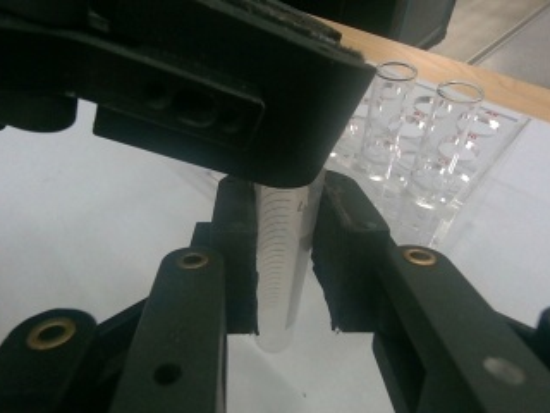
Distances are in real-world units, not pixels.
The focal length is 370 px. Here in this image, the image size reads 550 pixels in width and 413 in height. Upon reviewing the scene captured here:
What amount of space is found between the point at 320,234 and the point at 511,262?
0.173 m

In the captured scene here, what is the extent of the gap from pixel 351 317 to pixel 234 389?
0.340 ft

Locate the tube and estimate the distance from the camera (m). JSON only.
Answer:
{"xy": [281, 258], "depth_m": 0.093}

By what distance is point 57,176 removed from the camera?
0.254m

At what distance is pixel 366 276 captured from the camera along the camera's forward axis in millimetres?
79

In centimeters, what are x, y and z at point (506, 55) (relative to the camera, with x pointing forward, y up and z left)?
(190.5, 75.1, -115.0)

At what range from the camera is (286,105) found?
61 millimetres

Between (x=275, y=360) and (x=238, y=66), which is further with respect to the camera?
(x=275, y=360)

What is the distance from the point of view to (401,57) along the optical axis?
42.2 centimetres

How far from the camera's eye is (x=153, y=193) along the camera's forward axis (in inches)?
9.64

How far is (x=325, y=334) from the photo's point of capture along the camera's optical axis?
0.594ft

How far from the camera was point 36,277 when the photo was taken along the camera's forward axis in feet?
0.650

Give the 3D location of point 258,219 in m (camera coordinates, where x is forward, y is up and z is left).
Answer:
(0.085, -0.003, 0.004)

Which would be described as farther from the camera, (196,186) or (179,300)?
(196,186)

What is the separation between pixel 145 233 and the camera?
0.728 feet

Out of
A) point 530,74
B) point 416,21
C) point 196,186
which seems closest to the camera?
point 196,186

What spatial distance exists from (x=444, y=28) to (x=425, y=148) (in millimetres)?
1948

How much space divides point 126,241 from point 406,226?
154mm
